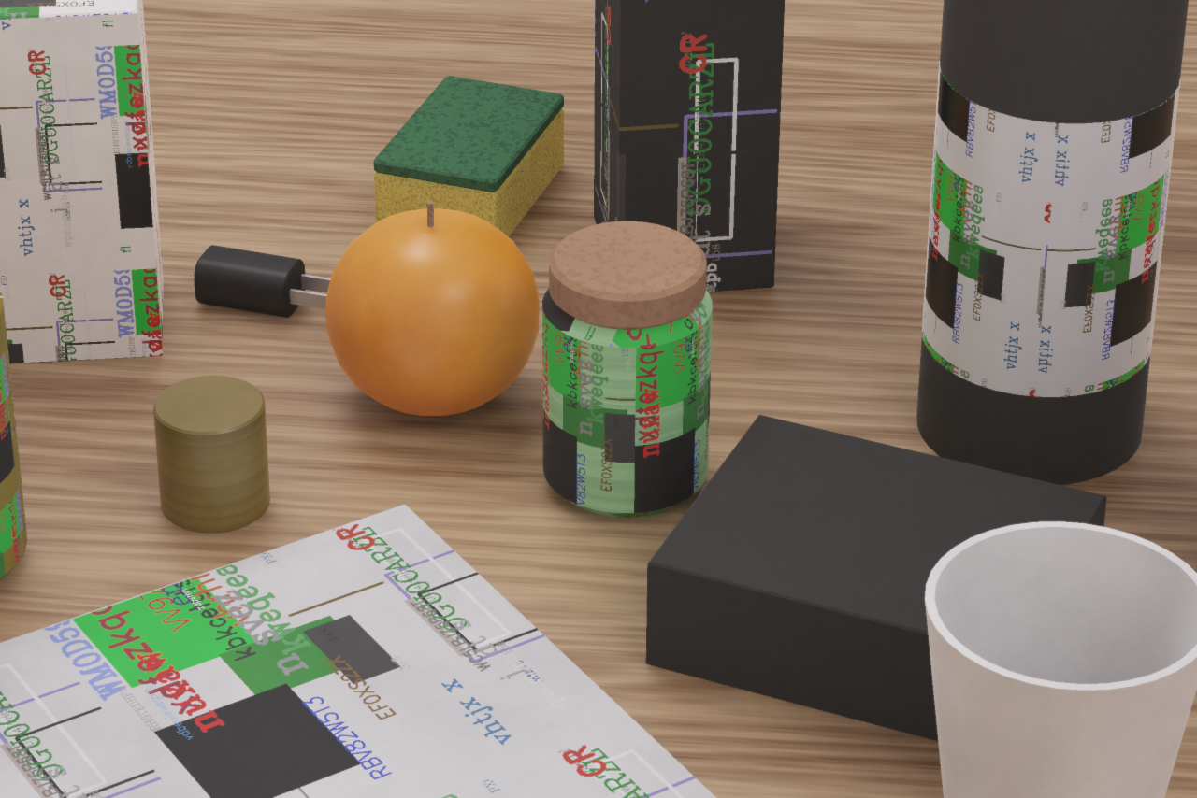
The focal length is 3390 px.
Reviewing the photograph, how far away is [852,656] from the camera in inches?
45.42

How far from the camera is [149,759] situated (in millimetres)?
1147

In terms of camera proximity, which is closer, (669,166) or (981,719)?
(981,719)

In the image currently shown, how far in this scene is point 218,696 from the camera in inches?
46.33

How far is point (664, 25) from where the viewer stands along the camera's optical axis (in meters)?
1.35

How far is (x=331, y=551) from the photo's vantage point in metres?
1.25

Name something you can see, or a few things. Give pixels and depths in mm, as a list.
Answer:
- box (828, 568): 1167 mm
- jar (627, 368): 1231 mm

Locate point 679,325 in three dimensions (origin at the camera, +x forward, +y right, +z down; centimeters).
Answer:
(123.3, 2.9, -2.7)

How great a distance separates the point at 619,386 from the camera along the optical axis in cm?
123.5

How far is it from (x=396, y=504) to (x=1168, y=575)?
329 millimetres

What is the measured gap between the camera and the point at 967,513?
1.20 metres

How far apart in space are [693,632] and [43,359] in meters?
0.33

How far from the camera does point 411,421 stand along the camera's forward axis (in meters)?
1.33

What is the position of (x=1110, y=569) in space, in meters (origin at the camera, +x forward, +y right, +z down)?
(1.090, 0.164, 0.055)

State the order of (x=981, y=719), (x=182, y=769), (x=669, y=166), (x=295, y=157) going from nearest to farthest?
1. (x=981, y=719)
2. (x=182, y=769)
3. (x=669, y=166)
4. (x=295, y=157)

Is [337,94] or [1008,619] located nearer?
[1008,619]

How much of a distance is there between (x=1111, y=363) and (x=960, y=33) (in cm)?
14.4

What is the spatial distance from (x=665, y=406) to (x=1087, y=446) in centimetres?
16.7
